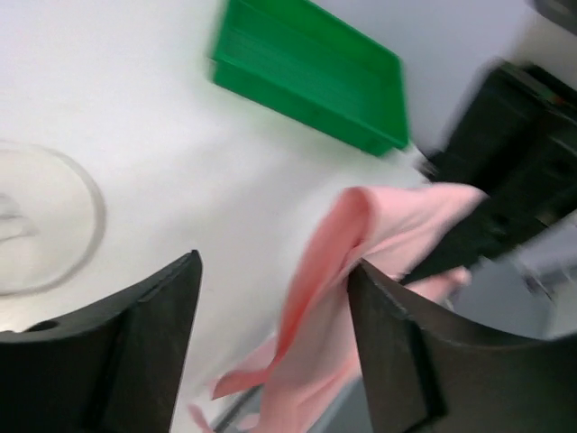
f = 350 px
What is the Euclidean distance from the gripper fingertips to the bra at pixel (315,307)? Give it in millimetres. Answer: 28 mm
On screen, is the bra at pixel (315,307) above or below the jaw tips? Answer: below
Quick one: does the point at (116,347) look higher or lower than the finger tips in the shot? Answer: lower
